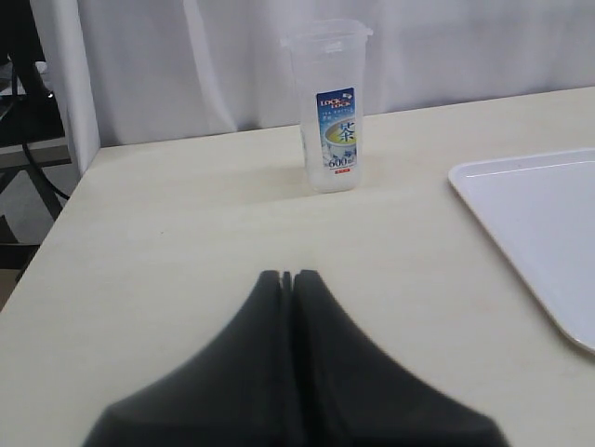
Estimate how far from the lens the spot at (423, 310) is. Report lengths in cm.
35.4cm
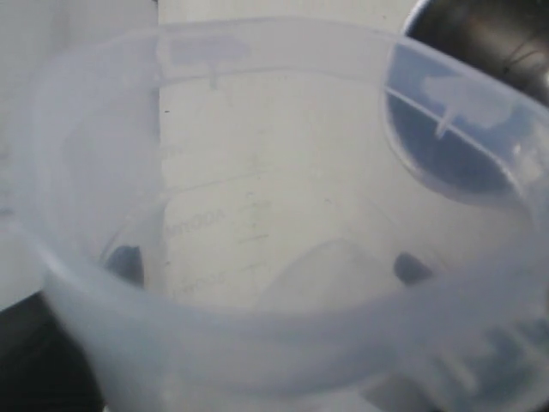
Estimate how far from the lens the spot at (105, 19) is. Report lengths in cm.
49.4cm
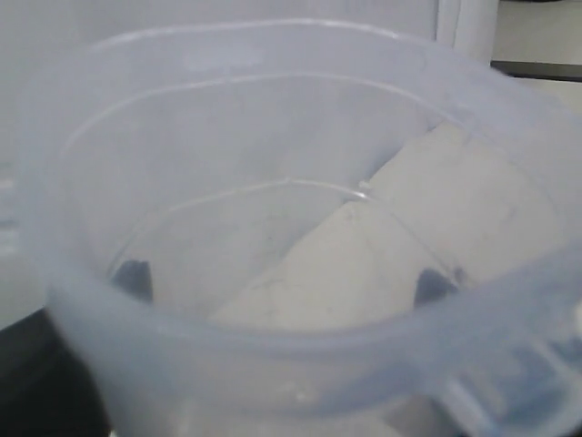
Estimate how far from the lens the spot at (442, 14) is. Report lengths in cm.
57.8cm
